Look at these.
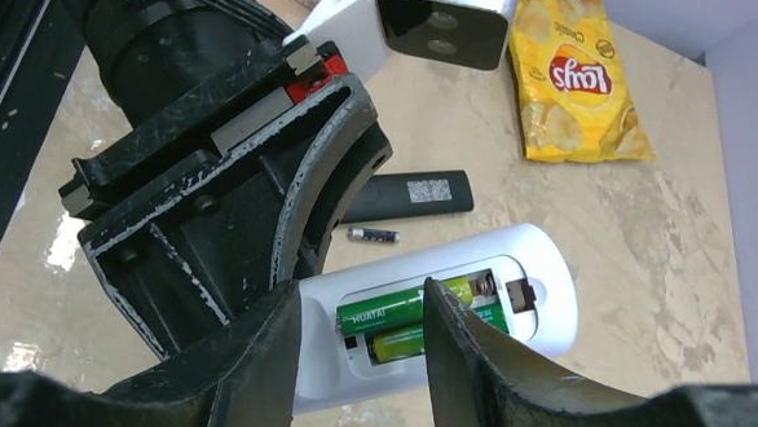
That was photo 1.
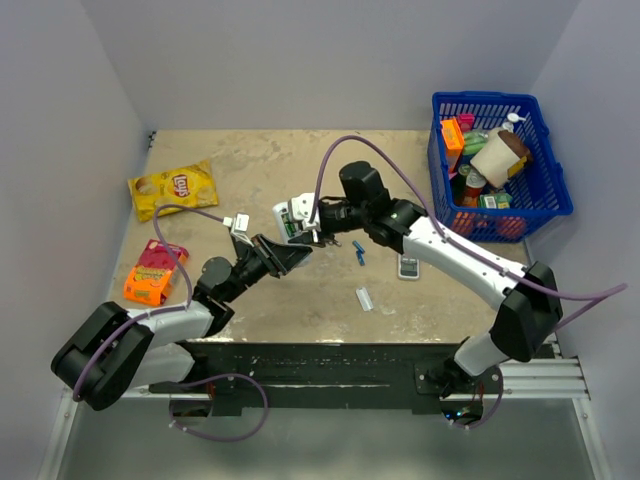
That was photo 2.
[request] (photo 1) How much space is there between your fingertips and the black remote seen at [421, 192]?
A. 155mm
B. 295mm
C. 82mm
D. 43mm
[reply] B
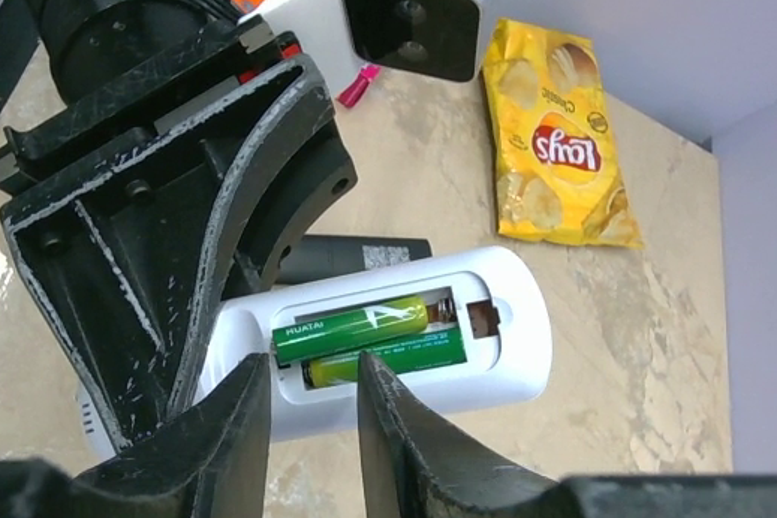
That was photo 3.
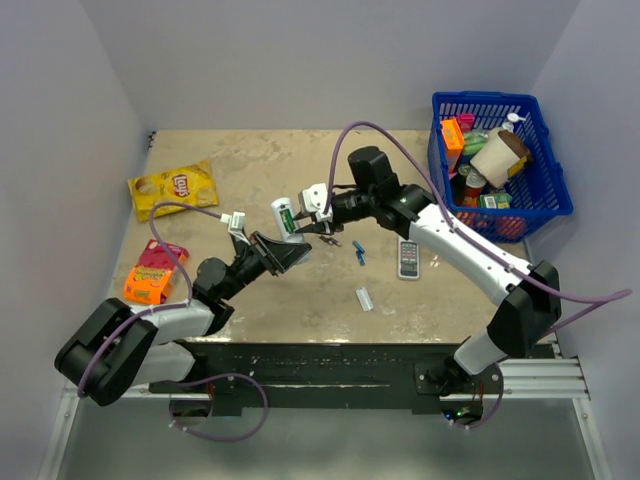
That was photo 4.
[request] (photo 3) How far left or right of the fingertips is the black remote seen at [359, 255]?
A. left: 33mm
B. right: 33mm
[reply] B
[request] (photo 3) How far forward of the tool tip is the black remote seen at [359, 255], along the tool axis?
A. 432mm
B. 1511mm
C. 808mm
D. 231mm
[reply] D
